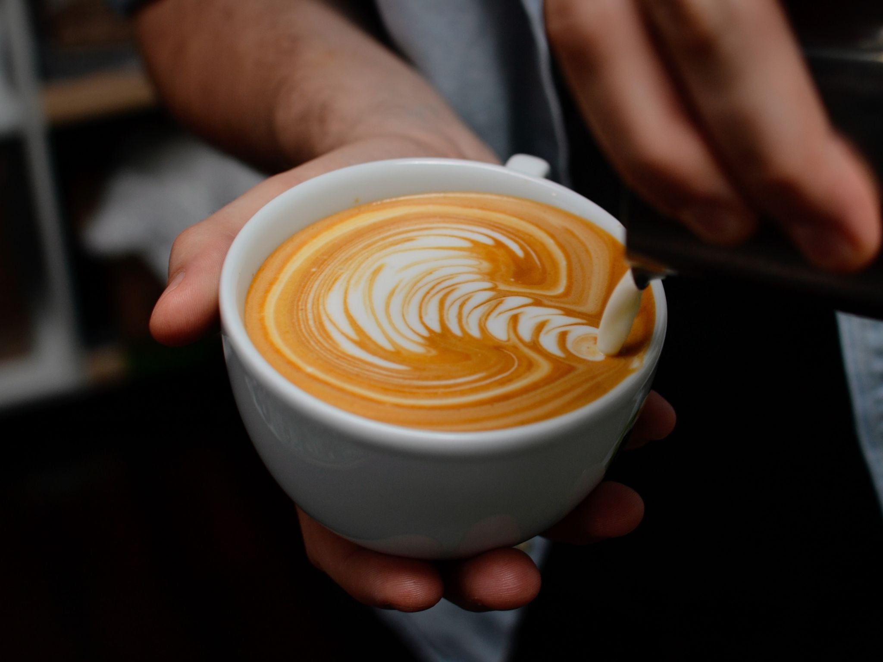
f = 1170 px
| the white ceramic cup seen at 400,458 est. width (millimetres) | 99 |
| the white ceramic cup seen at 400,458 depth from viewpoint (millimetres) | 257 |
